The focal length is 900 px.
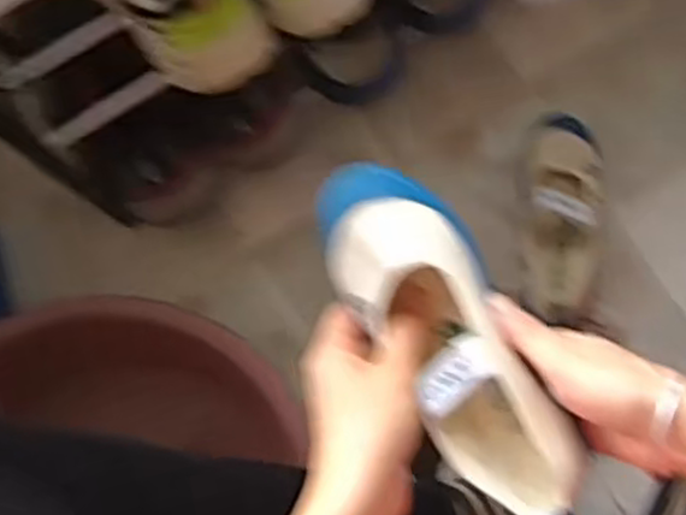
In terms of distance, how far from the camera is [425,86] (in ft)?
2.75

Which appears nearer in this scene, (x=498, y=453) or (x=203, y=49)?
(x=498, y=453)

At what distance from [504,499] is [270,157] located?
18.26 inches

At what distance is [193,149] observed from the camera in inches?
31.25

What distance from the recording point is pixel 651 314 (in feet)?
2.59

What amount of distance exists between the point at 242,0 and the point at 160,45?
6.4 cm

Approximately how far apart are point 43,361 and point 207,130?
0.23 metres

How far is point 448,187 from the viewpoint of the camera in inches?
32.35

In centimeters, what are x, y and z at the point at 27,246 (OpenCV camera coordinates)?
(-26.8, -0.8, 83.4)

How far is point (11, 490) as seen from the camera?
1.583 feet

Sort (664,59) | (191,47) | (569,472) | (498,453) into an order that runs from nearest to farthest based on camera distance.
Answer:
(569,472) → (498,453) → (191,47) → (664,59)

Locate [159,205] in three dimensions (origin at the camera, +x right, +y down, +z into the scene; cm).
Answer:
(-15.3, -4.4, 80.6)

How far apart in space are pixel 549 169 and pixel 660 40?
16.4cm

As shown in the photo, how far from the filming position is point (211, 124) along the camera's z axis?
78.7 cm

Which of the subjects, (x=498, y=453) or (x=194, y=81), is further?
(x=194, y=81)

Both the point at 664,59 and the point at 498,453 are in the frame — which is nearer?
the point at 498,453

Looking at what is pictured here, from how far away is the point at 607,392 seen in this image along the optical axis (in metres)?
0.39

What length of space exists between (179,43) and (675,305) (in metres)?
0.47

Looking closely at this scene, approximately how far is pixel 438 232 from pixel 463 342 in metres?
0.05

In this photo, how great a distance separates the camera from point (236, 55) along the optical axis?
2.154 ft

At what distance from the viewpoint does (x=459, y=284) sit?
427 mm

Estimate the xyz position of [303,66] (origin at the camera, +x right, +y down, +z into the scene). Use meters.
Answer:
(-0.031, -0.165, 0.804)

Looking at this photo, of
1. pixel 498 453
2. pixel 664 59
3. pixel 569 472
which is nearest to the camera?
pixel 569 472
